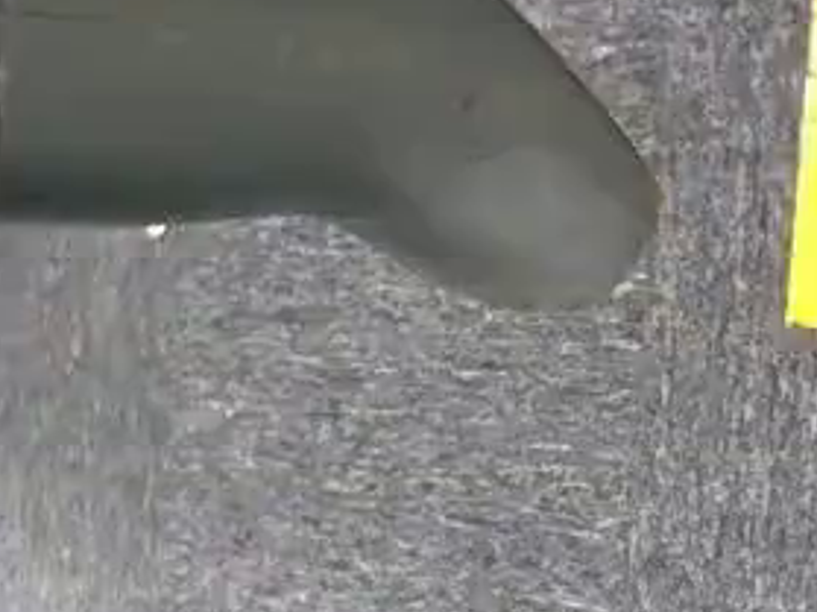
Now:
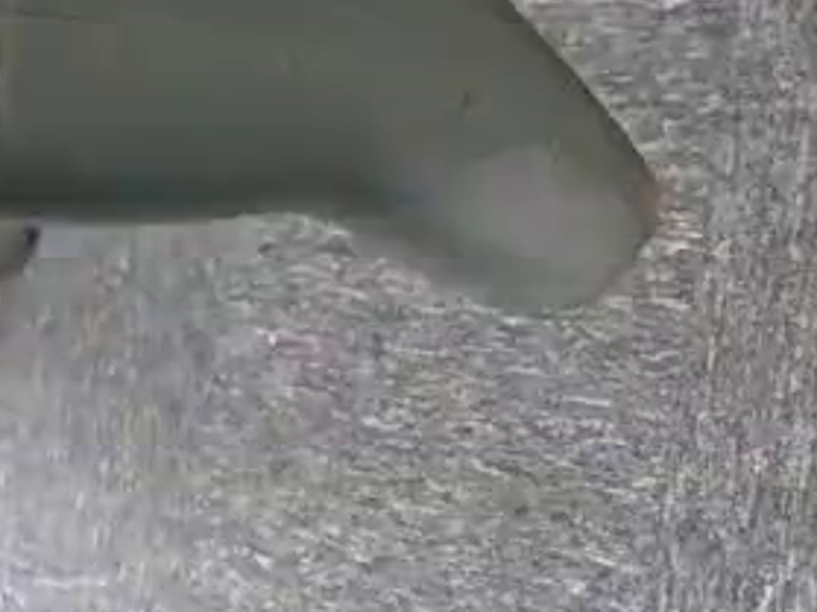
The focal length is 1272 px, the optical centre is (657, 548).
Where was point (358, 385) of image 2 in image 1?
[317, 449]
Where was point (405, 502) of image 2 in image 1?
[372, 562]
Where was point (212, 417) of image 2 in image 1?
[173, 493]
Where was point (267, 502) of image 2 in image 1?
[233, 573]
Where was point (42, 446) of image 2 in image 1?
[3, 537]
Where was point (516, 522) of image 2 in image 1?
[484, 573]
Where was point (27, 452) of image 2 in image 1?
out of view
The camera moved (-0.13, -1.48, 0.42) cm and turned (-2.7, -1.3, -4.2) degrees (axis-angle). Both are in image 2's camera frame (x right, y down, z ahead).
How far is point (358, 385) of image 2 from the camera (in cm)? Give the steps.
In image 1: (317, 449)
Lens distortion: small
Without the rotation = (317, 449) rotated by (2.7, 1.3, 4.2) degrees = (356, 366)
Parallax in y = 366 − 385 = -19 px
Pixels from centre = 366 − 548 = -182 px
Depth = (focal length × move down − pixels from centre × move ahead) / parallax = (1272 × (-1.48) − (-182) × 0.42) / (-19) = (-1882.56 − (-76.44)) / (-19) = -1806.12 / (-19) = 95.1 cm
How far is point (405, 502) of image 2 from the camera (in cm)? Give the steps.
In image 1: (372, 562)
Lens distortion: small
Without the rotation = (372, 562) rotated by (2.7, 1.3, 4.2) degrees = (404, 482)
Parallax in y = 482 − 502 = -20 px
Pixels from centre = 482 − 548 = -66 px
Depth = (focal length × move down − pixels from centre × move ahead) / parallax = (1272 × (-1.48) − (-66) × 0.42) / (-20) = (-1882.56 − (-27.72)) / (-20) = -1854.84 / (-20) = 92.7 cm
